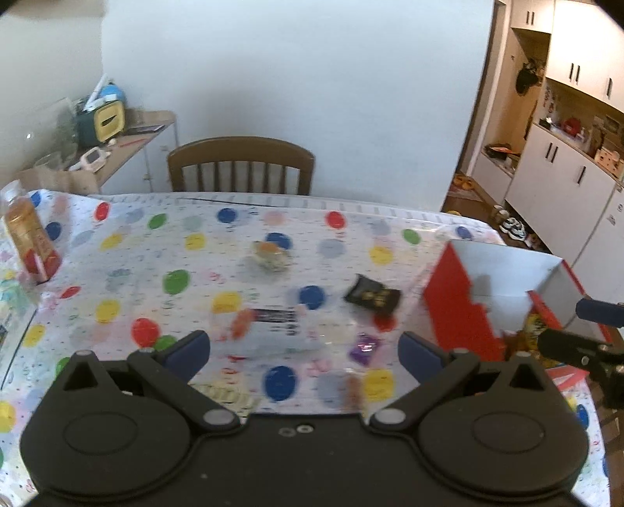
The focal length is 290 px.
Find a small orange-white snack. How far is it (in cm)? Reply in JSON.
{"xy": [270, 257], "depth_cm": 42.8}
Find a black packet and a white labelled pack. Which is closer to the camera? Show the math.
Black packet: pixel (373, 297), depth ≈ 39.2 cm
White labelled pack: pixel (273, 328), depth ≈ 32.5 cm
Compare the depths: 32.5 < 39.2
Answer: white labelled pack
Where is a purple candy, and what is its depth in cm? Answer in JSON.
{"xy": [364, 344], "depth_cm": 35.9}
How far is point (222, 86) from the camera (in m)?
0.954
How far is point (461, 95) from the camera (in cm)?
97.4
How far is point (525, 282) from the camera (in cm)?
41.8
